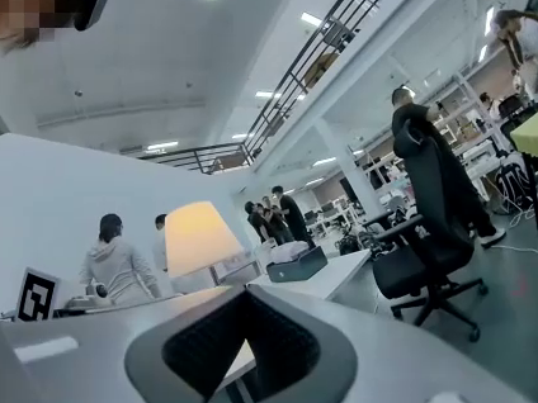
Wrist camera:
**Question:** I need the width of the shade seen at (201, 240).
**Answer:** Best guess: 6.1 in.

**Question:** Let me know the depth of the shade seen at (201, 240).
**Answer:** About 16.7 in.

